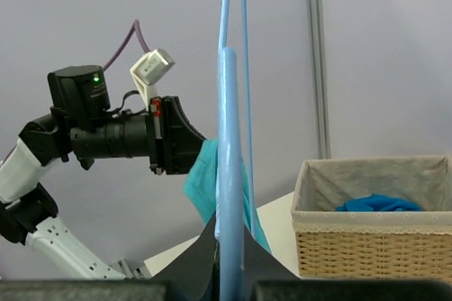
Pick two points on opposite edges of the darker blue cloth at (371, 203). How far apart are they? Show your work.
True size ≈ 15.9 cm
Edges: (345, 203), (414, 203)
Size in the image = 414 - 345 = 69 px
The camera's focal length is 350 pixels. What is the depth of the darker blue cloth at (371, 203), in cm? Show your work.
Depth = focal length * true size / size in the image = 350 * 15.9 / 69 = 80.7 cm
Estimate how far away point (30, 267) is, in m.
0.858
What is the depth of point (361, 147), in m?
1.067
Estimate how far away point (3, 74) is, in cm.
71.5
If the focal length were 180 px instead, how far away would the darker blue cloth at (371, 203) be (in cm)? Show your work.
Depth = focal length * true size / size in the image = 180 * 15.9 / 69 = 41.5 cm
